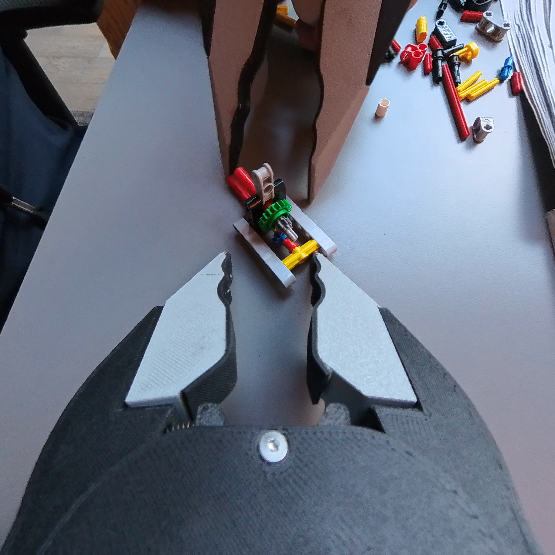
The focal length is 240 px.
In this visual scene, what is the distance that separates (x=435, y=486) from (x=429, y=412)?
1.8cm

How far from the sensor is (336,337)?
0.081m

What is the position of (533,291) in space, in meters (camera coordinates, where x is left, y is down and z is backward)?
(-0.144, 0.008, -0.141)

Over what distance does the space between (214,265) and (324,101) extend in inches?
4.03

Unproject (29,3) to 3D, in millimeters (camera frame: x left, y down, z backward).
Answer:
(268, -296, -259)

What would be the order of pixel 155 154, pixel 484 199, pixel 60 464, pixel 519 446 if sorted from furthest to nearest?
pixel 155 154 → pixel 484 199 → pixel 519 446 → pixel 60 464

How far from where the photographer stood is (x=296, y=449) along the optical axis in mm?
49

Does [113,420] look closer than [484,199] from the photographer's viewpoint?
Yes

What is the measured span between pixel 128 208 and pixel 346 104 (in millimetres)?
156

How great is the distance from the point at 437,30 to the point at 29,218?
1.174 ft

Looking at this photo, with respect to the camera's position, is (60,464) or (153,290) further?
(153,290)

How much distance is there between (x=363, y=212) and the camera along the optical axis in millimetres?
162

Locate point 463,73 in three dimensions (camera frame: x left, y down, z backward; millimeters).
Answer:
(-138, -152, -185)

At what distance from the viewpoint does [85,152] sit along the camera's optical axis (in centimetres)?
19.0

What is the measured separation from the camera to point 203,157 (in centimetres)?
18.2

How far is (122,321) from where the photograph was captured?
0.153 metres

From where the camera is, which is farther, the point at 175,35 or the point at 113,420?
the point at 175,35

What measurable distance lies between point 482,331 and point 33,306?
10.94 inches

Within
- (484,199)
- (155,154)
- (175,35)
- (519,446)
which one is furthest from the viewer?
(175,35)

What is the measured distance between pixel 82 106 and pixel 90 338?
1.573 metres

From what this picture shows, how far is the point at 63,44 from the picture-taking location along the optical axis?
1296mm

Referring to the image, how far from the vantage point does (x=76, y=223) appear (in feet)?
0.572

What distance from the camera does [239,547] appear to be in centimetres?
3.8
